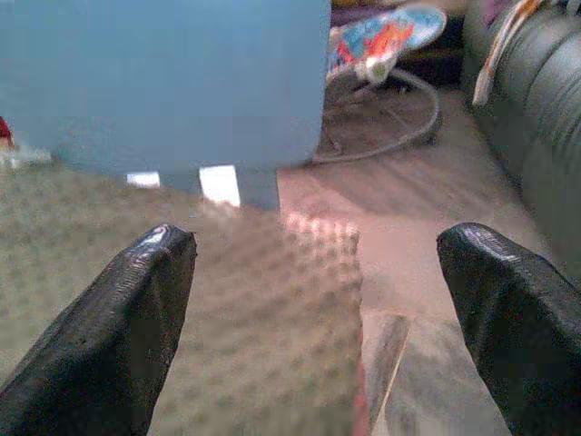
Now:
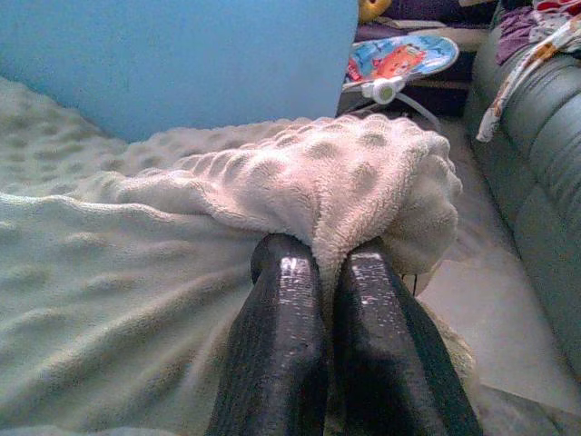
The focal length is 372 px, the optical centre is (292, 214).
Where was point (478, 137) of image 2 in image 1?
[475, 100]
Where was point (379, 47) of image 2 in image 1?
[368, 27]
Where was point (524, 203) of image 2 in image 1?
[526, 156]
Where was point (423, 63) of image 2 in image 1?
[413, 36]
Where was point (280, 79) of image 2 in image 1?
[278, 70]
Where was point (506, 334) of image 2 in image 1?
hidden
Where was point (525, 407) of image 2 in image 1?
hidden
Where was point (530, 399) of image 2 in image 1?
hidden
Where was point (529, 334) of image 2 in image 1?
hidden
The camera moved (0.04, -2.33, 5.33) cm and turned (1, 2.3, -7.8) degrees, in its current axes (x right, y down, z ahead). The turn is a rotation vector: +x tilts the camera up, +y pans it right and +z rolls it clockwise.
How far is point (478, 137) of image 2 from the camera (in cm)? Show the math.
Match in image 1: (475, 100)
Lens distortion: small
Without the rotation = (475, 100) rotated by (-1, -2.3, 7.8) degrees = (469, 133)
Disparity in x = 469 − 478 = -9 px, too small to triangulate
Depth ≈ 99.9 cm
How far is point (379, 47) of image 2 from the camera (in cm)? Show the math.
Match in image 1: (368, 27)
Lens distortion: small
Without the rotation = (368, 27) rotated by (-1, -2.3, 7.8) degrees = (376, 47)
Disparity in x = 376 − 379 = -3 px, too small to triangulate
Depth ≈ 134.0 cm
